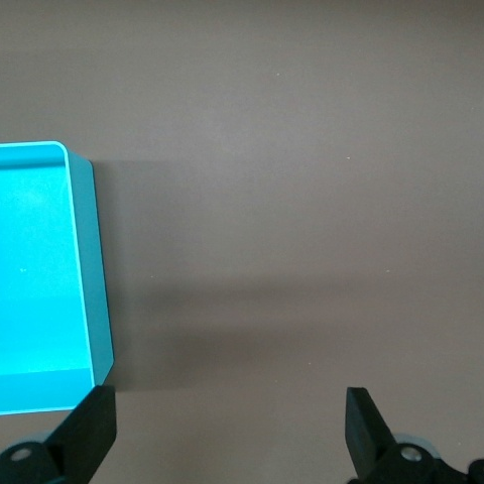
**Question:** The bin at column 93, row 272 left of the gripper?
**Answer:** yep

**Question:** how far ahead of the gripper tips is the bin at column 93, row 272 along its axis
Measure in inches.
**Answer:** 13.6 inches

